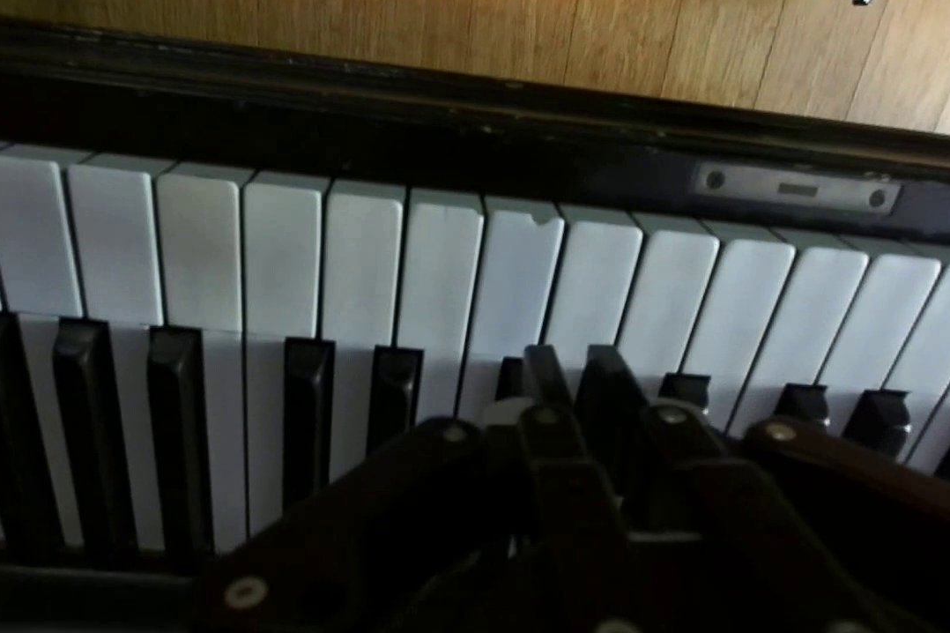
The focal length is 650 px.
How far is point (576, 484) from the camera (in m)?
0.10
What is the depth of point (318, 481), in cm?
22.0
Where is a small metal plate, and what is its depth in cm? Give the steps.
Location: (725, 180)
Opposite edges: (695, 177), (895, 199)
Size in the image = √((895 − 695)² + (199 − 177)²) = 201 px
Actual size ≈ 6.6 cm
Distance = focal length × actual size / size in the image = 650 × 6.6 / 201 = 21.3 cm
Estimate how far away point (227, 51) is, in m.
0.22
